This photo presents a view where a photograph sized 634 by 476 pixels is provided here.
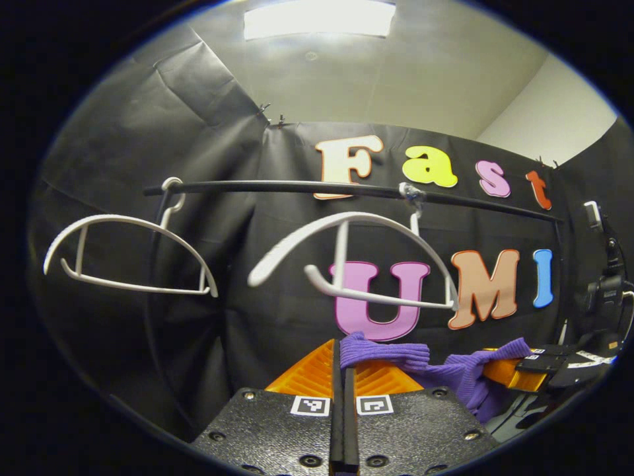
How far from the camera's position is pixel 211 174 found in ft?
1.751

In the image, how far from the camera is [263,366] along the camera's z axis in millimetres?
492

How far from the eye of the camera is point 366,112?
1.611 metres

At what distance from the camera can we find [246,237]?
639 mm

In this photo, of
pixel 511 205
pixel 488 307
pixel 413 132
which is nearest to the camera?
pixel 488 307

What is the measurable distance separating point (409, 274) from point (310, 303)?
29.6 cm

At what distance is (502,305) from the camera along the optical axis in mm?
452

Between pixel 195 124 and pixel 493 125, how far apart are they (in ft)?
7.899

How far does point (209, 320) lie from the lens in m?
0.504

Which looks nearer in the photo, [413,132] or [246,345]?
[246,345]

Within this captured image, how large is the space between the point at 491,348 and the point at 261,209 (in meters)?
0.948

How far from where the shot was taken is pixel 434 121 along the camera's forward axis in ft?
4.999

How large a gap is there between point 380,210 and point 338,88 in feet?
5.124

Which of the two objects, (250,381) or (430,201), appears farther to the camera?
(250,381)

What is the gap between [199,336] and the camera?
0.454m

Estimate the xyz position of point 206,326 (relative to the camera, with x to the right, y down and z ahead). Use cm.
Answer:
(-32.0, 27.6, 48.6)

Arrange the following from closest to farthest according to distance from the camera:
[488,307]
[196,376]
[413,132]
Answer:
[196,376]
[488,307]
[413,132]

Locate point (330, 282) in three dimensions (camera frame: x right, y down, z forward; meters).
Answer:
(0.037, 0.144, 0.589)

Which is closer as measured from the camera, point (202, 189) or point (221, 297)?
point (202, 189)

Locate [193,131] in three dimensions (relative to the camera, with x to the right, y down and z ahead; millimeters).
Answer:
(-356, -333, 441)

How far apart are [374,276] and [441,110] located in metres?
1.946

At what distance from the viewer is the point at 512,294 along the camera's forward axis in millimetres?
452

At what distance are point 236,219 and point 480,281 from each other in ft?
2.550
